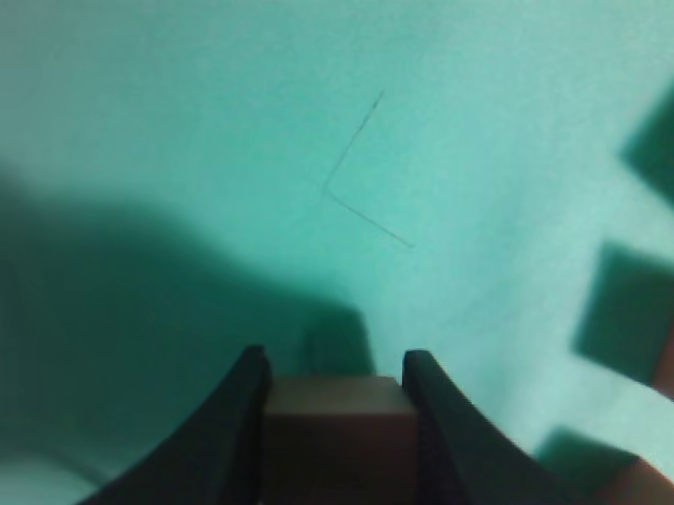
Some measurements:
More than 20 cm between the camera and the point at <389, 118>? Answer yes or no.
No.
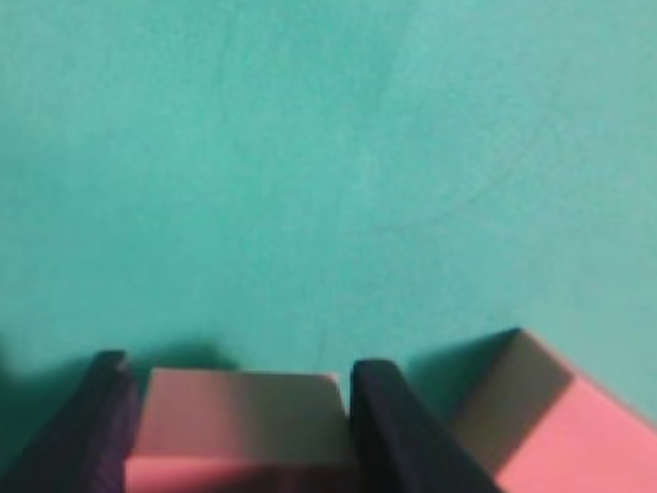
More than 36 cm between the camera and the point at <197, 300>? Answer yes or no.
No.
